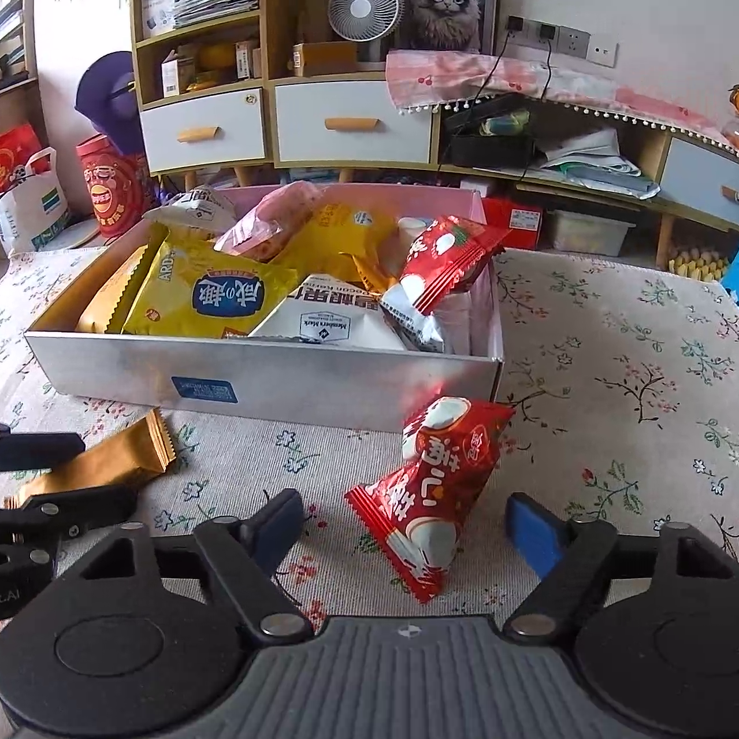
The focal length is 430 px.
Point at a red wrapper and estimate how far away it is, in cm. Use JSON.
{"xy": [416, 511], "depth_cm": 13.6}
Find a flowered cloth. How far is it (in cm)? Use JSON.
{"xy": [654, 411], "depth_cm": 20.6}
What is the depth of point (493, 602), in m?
0.137
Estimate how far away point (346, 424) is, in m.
0.184
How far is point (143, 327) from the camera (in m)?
0.167
